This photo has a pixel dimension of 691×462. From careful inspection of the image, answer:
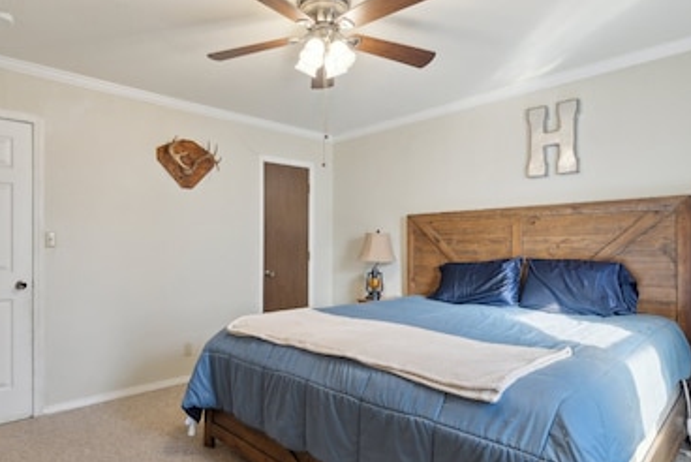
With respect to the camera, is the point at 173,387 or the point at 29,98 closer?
the point at 29,98

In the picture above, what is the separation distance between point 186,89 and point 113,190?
0.99m

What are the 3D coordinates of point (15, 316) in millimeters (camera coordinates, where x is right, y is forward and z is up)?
(-2295, 3011, -600)

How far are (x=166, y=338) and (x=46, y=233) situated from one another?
1.25 meters

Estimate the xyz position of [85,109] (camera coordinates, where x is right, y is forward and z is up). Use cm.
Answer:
(-196, 335, 90)

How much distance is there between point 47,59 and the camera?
3013mm

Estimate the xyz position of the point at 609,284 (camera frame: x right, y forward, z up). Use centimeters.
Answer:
(168, 297, -35)

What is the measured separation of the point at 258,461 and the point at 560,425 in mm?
1536

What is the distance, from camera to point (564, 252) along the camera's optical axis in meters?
3.37

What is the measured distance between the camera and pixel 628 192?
3173 millimetres

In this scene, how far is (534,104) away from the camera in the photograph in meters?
3.62

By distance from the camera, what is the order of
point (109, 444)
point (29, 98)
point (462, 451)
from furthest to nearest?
point (29, 98)
point (109, 444)
point (462, 451)

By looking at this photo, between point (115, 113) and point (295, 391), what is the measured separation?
2736 millimetres

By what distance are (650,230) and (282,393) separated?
2569 millimetres

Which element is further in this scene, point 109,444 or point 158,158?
point 158,158

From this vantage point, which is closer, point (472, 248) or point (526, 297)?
point (526, 297)

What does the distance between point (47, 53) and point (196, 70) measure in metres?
0.93

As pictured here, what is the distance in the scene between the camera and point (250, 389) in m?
2.20

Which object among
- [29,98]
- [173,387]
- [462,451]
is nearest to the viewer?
[462,451]

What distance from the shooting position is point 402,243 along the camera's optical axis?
4444mm

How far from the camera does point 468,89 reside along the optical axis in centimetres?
375

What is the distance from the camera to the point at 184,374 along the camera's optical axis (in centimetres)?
386

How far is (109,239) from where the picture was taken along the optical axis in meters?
3.45
